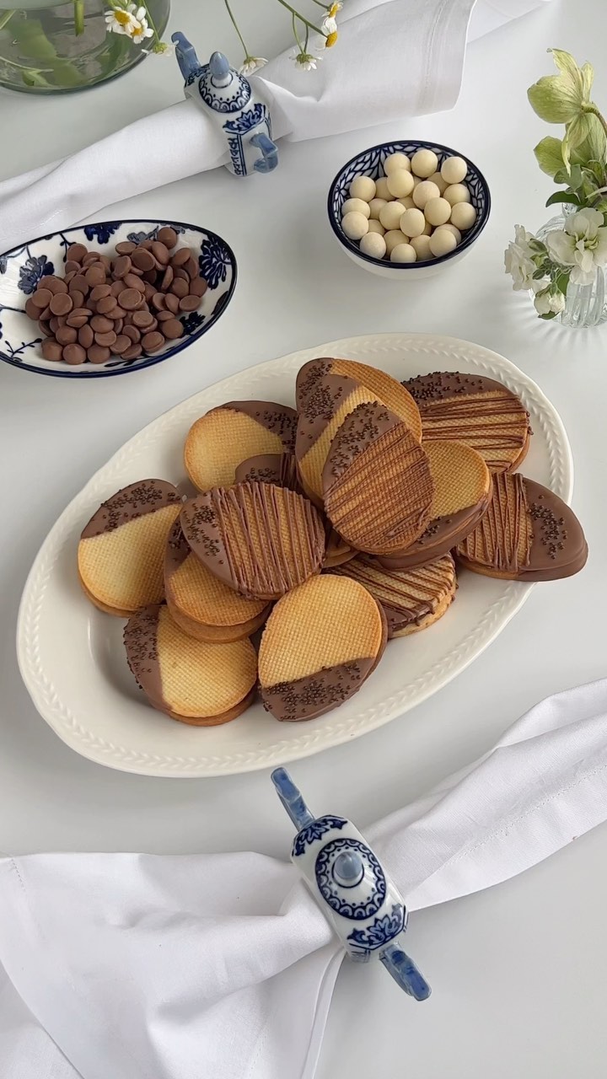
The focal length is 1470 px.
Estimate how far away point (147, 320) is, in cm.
92.1
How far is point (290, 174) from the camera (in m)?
1.030
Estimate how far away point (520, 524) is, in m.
0.824
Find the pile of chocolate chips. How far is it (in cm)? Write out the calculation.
Pixel: (118, 300)
Edges: (40, 328), (198, 270)
Span in the image = √((198 - 40)² + (328 - 270)²) = 168 px
True span ≈ 10.7 cm
Depth = focal length · true span / span in the image = 1470 · 10.7 / 168 = 93.6 cm
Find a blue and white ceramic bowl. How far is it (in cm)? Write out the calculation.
Pixel: (375, 170)
Edges: (330, 199), (487, 220)
Span in the image = √((487 - 330)² + (220 - 199)²) = 158 px
True span ≈ 10.3 cm
Depth = focal length · true span / span in the image = 1470 · 10.3 / 158 = 95.8 cm
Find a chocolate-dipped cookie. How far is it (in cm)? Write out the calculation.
Pixel: (377, 482)
Edges: (367, 403), (386, 554)
Span in the image = √((386 - 367)² + (554 - 403)²) = 152 px
True span ≈ 8.4 cm
Depth = focal length · true span / span in the image = 1470 · 8.4 / 152 = 81.2 cm
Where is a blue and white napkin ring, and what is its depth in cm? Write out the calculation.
Pixel: (350, 887)
Edges: (276, 769), (421, 999)
Span in the image = √((421 - 276)² + (999 - 769)²) = 272 px
True span ≈ 13.2 cm
Depth = focal length · true span / span in the image = 1470 · 13.2 / 272 = 71.3 cm
